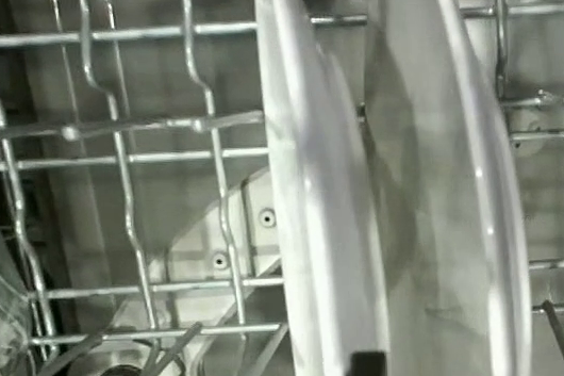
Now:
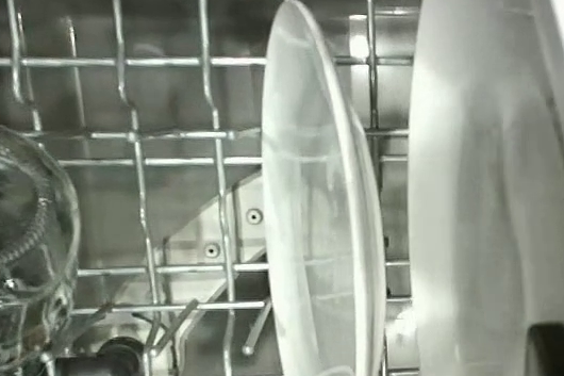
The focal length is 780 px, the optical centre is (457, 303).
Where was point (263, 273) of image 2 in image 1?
[279, 288]
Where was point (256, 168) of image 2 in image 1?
[264, 161]
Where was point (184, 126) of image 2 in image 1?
[178, 112]
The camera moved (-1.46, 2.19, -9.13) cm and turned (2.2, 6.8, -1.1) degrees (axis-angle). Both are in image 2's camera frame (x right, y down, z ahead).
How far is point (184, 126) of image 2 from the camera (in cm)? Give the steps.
In image 1: (178, 112)
Lens distortion: small
Without the rotation = (178, 112) rotated by (-2.2, -6.8, 1.1) degrees = (75, 128)
Parallax in x = 75 - 184 = -109 px
Pixels from centre = 75 - 457 = -382 px
Depth = (focal length * move right - pixels from centre * move ahead) / parallax = (780 * (-1.46) - (-382) * (-9.13)) / (-109) = (-1138.8 - 3487.66) / (-109) = -4626.46 / (-109) = 42.4 cm
